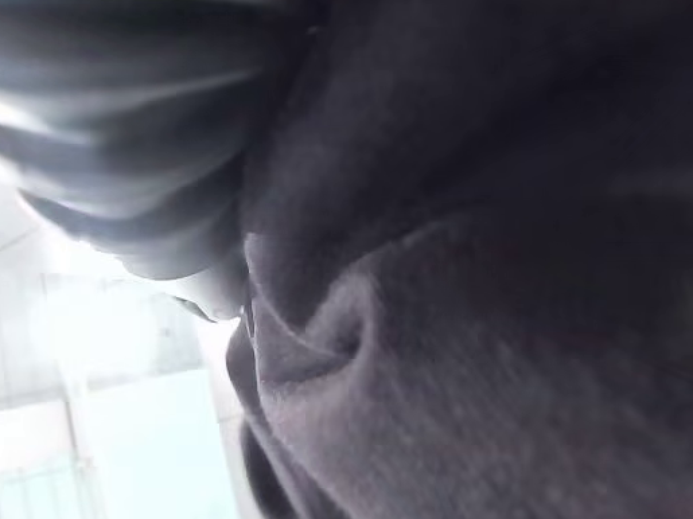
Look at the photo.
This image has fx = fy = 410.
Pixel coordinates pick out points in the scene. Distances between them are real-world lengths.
As the crow flies, the spot at (x=69, y=127) to the spot at (x=552, y=331) is seven centimetres.
The spot at (x=561, y=390) has a depth from the camera of five centimetres.
Relative to the camera, the spot at (x=131, y=94) sits at a depth of six centimetres.
